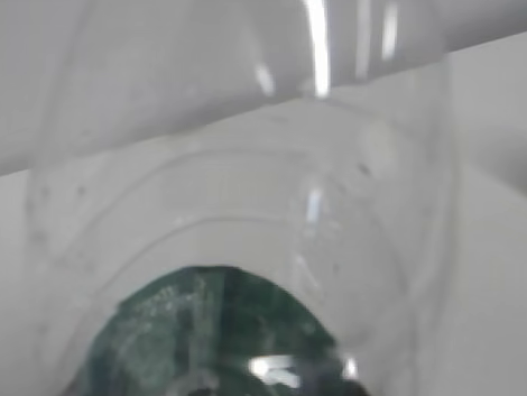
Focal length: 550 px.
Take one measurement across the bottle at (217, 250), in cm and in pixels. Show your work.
Physical size ~ 19.5 cm
Edge pixels: (29, 250), (452, 250)
Size in pixels = 452 - 29 = 423 px
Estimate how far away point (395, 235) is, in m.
0.271
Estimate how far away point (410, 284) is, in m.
0.244
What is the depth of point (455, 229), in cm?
28.0
